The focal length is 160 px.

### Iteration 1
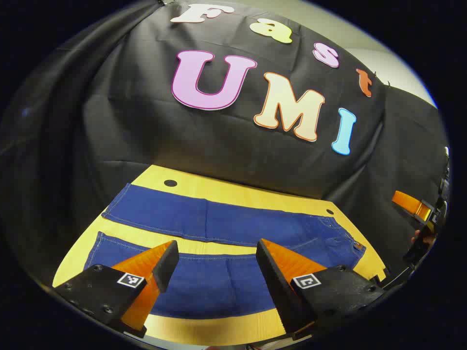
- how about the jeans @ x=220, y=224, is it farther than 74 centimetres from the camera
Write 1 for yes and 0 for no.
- 0
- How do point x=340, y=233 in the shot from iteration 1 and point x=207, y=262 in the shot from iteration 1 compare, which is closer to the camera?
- Point x=207, y=262 in the shot from iteration 1
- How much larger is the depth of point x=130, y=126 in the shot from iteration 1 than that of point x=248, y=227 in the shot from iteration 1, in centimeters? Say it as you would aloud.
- Eleven centimetres

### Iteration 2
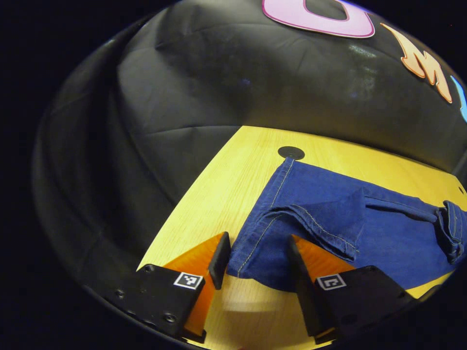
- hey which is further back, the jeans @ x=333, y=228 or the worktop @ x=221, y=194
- The worktop

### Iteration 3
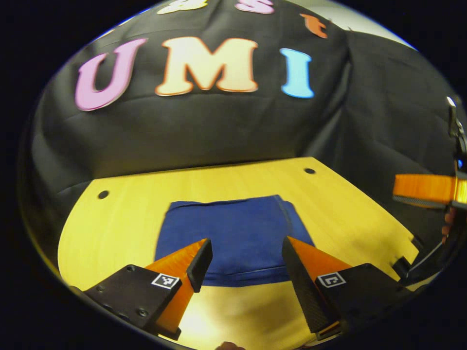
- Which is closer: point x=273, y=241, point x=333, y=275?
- Point x=333, y=275
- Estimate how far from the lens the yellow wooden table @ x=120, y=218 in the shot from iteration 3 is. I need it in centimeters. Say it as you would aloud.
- Thirty-five centimetres
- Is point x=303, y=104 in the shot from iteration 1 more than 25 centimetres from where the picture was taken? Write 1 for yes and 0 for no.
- 1
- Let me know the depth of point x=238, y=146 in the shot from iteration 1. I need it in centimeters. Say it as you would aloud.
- Sixty-seven centimetres
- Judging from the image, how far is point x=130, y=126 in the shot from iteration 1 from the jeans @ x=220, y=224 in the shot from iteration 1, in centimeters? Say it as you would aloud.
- Sixty-two centimetres
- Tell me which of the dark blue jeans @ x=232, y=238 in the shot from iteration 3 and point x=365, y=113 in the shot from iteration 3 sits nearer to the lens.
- The dark blue jeans @ x=232, y=238 in the shot from iteration 3
